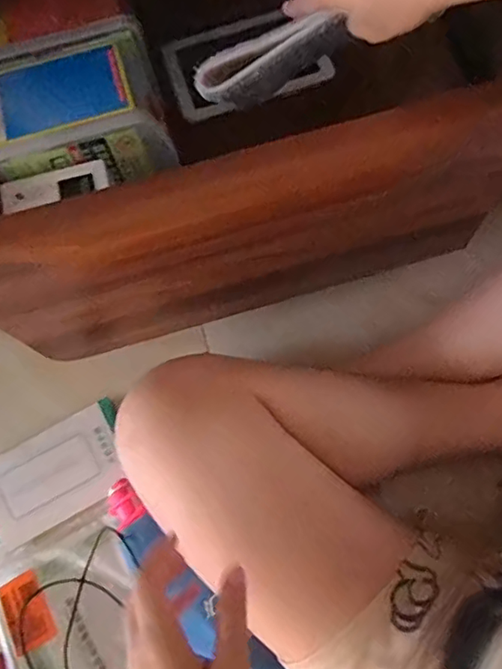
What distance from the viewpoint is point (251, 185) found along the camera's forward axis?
364 mm

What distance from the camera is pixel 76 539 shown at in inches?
22.64

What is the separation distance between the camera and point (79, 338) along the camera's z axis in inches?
20.86

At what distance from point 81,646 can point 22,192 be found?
0.441 meters

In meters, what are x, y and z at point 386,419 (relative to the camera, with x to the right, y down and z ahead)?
(0.129, 0.080, 0.497)

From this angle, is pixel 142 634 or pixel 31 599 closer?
pixel 142 634

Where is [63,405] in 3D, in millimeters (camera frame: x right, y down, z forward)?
(-233, 88, 664)

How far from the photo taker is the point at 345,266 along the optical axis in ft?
1.856

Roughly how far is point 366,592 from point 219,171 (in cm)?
33.6

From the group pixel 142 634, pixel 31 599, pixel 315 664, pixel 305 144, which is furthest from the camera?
pixel 31 599

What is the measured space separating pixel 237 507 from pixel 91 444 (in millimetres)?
255

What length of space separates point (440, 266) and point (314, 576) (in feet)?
1.179

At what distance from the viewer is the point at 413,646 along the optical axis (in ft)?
1.299

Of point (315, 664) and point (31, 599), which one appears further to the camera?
point (31, 599)

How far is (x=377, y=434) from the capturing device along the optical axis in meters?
0.492

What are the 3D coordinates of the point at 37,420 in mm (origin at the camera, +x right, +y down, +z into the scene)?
(-261, 106, 655)

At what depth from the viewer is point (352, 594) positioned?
1.343ft

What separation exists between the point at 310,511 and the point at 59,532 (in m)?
0.310

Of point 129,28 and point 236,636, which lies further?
point 129,28

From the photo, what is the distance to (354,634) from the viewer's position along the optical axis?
403 millimetres

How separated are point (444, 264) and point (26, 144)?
1.431 ft

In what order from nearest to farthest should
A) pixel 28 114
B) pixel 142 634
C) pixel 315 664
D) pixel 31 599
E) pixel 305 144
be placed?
pixel 142 634 < pixel 305 144 < pixel 315 664 < pixel 28 114 < pixel 31 599

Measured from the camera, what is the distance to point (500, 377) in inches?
20.63
